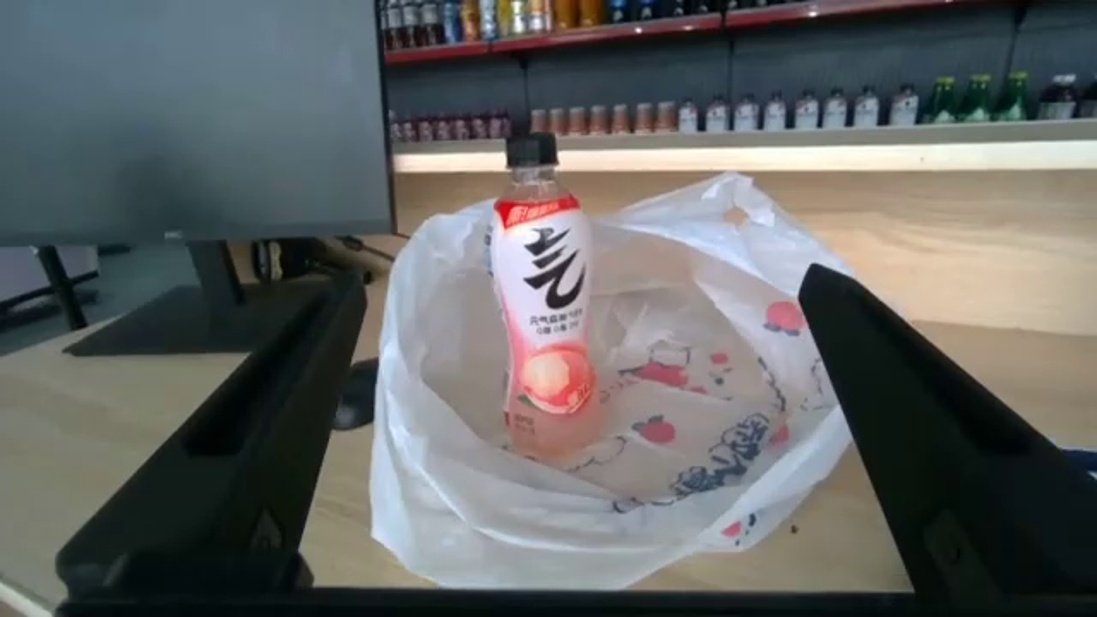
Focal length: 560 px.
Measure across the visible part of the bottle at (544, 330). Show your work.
Actual span ~ 19.7 cm
Endpoints: (531, 136), (554, 457)
Apparent span = sqrt((554 - 531)**2 + (457 - 136)**2) = 322 px
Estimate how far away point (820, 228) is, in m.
0.52
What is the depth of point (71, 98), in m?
0.61
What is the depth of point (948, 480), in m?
0.08
